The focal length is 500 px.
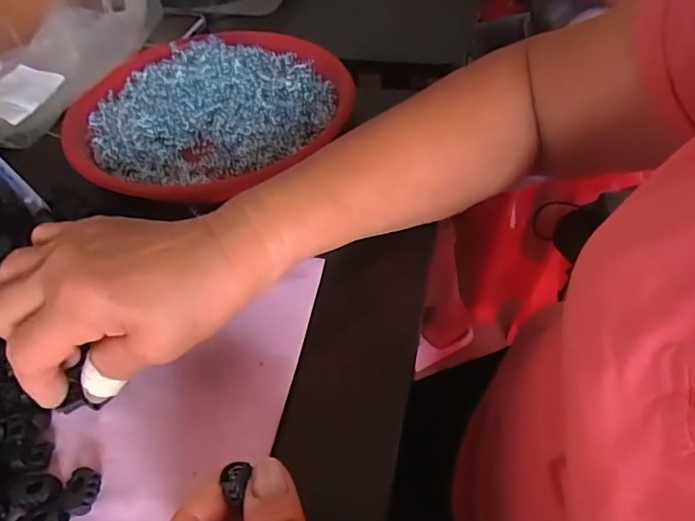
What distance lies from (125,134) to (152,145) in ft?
0.083

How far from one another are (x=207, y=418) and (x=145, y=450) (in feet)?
0.114

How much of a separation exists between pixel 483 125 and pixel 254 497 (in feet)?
0.794

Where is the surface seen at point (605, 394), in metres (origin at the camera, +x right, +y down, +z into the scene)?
(0.109, 0.057, 0.198)

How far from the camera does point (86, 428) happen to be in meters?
0.289

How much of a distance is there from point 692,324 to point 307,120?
0.346 m

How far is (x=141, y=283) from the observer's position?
0.791ft

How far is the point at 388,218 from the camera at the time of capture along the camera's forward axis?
1.046 feet

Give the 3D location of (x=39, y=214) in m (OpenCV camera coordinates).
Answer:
(-0.216, -0.031, 0.389)

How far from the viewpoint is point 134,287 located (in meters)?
0.240

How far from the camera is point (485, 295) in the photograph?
1156 millimetres

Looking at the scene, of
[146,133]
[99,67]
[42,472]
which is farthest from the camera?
[99,67]

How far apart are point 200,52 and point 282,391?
0.314 metres

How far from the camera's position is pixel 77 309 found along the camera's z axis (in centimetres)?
23.4

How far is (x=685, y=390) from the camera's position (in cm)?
17.5

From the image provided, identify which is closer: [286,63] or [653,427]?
[653,427]

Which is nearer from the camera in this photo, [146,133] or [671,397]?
[671,397]

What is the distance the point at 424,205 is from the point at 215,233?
0.133 meters

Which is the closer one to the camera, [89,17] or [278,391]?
[278,391]

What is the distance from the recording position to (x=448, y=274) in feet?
3.549

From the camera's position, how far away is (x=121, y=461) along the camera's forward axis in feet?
0.906

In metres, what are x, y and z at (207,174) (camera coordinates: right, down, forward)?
(-0.110, -0.067, 0.429)

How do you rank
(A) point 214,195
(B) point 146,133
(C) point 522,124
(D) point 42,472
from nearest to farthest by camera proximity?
(D) point 42,472 < (C) point 522,124 < (A) point 214,195 < (B) point 146,133
